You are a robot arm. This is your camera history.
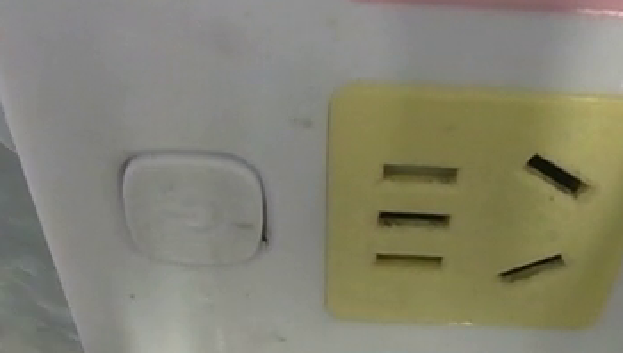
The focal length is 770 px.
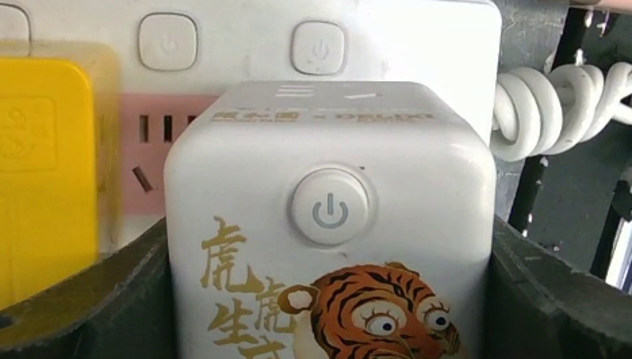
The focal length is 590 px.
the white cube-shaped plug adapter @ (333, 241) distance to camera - 9.8 cm
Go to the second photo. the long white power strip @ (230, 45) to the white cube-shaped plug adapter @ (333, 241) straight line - 8.3 cm
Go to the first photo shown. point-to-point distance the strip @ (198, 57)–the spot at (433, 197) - 2.7 cm
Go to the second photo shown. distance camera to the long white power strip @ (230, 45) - 16.1 cm
